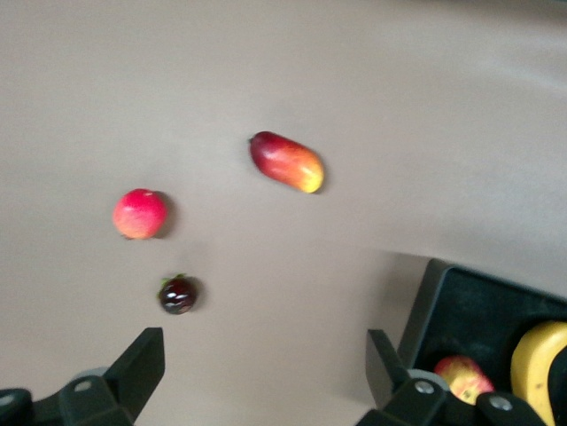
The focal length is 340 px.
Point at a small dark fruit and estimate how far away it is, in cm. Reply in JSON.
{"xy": [178, 295], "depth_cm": 54.0}
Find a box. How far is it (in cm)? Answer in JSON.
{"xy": [461, 303], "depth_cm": 51.6}
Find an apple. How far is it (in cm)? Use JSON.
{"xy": [465, 377], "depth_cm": 46.0}
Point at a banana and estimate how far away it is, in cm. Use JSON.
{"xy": [540, 364], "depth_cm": 46.6}
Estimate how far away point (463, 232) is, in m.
0.509
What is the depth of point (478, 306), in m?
0.512
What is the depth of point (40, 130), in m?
0.605
